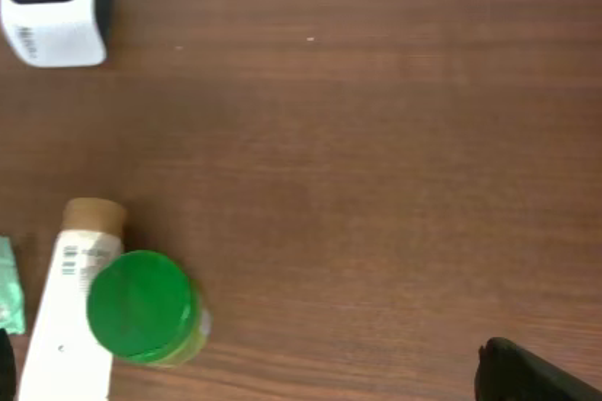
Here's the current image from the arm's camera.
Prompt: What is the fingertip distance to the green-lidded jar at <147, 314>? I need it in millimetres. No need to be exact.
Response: 203 millimetres

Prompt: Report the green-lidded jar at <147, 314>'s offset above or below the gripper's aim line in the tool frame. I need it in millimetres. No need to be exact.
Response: down 117 millimetres

